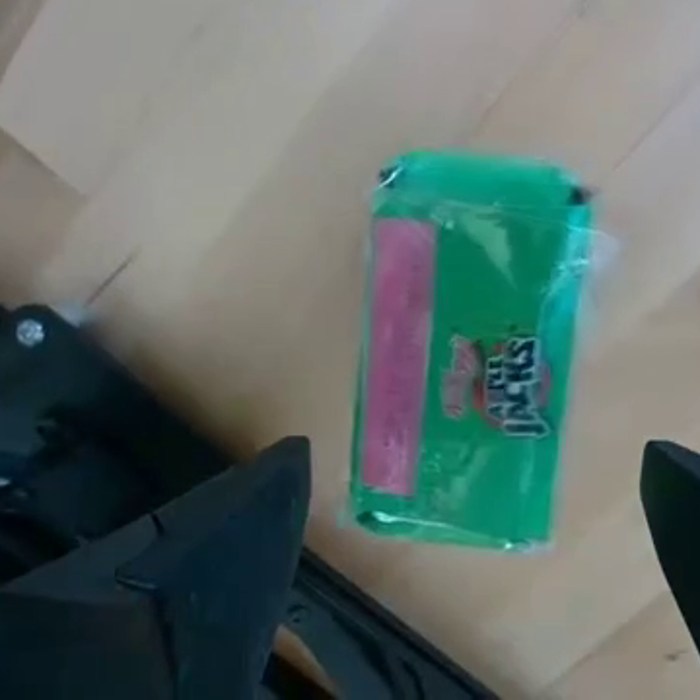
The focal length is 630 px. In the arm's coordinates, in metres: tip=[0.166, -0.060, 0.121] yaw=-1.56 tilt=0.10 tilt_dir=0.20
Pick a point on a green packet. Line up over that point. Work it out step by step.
Green packet: pixel (473, 407)
Spot straight below the gripper: (470, 444)
Error right in the picture ~ 0.000 m
Error up in the picture ~ 0.007 m
Picture right, in the arm's axes = (cos(yaw), sin(yaw)) = (cos(-1.56), sin(-1.56)) = (0.011, -1.000)
Picture up, in the arm's axes = (-sin(yaw), cos(yaw)) = (1.000, 0.011)
Move = error right * picture right + error up * picture up = 0.000 * (0.011, -1.000) + 0.007 * (1.000, 0.011) = (0.007, 0.000) m
Target = tip + move = (0.166, -0.060) + (0.007, 0.000) = (0.173, -0.060) m
Length of the move = sqrt(0.007**2 + 0.000**2) = 0.007 m
Lined up before moving (within 0.02 m)? 0.007 < 0.02, so yes
